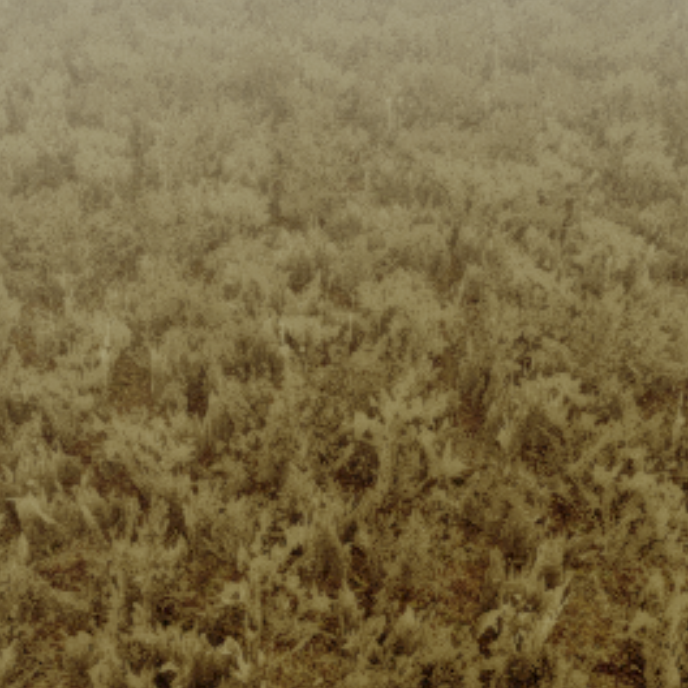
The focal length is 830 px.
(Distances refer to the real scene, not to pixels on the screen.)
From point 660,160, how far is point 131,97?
482 cm

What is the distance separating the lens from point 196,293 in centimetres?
490

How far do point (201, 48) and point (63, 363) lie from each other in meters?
4.67

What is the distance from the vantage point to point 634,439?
4354mm

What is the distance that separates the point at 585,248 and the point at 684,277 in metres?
0.91

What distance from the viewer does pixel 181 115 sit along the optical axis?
752 centimetres

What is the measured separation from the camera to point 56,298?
5.69 meters

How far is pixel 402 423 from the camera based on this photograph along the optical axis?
429 cm

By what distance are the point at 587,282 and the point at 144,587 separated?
3.93m

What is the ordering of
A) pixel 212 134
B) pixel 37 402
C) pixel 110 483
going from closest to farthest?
pixel 110 483 → pixel 37 402 → pixel 212 134

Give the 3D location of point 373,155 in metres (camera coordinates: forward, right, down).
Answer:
(7.48, 0.27, -1.75)

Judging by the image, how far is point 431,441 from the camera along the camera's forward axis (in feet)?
13.8

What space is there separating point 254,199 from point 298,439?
2528mm

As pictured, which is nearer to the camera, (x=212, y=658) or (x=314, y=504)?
(x=212, y=658)

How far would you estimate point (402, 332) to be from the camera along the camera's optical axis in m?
5.40

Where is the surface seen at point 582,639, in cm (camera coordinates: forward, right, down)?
(407, 111, 135)

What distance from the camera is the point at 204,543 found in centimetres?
424

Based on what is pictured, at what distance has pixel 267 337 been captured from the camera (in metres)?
5.10

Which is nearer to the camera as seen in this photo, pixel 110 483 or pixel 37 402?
pixel 110 483

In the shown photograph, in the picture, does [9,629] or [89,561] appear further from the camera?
[89,561]

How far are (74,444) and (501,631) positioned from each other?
95.6 inches

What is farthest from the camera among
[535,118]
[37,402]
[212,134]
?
[535,118]

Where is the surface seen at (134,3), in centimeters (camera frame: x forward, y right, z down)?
(984, -259, -421)
